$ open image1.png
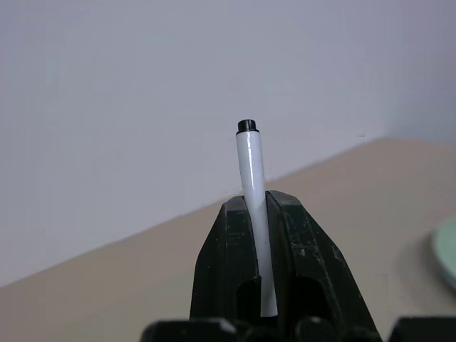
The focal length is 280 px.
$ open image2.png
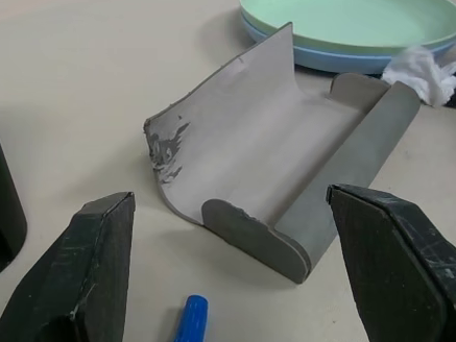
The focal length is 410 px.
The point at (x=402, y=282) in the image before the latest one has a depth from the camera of 31.1 cm.
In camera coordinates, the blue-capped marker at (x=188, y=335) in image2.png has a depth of 14.9 cm.
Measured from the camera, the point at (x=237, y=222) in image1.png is 7.5 cm away.
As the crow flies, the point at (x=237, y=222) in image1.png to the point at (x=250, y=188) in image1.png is 2.2 cm.
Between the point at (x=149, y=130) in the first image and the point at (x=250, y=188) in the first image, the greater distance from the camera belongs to the point at (x=149, y=130) in the first image.
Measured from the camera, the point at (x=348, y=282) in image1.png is 6.1 cm away.
